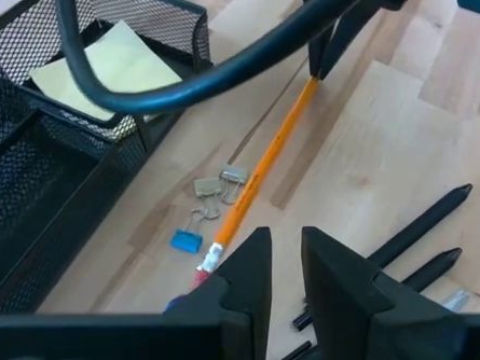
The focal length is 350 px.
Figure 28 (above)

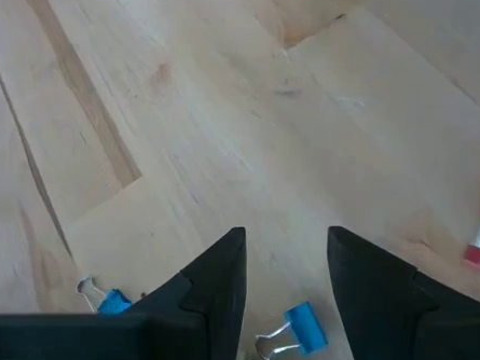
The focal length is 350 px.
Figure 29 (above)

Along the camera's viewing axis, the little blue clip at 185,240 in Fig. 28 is 19.6cm out.
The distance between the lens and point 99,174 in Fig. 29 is 16.6cm.
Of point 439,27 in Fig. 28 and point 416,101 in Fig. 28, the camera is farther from point 439,27 in Fig. 28.
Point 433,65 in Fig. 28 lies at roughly 27.3cm from the camera.
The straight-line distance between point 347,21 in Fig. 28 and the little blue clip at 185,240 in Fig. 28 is 16.5cm.
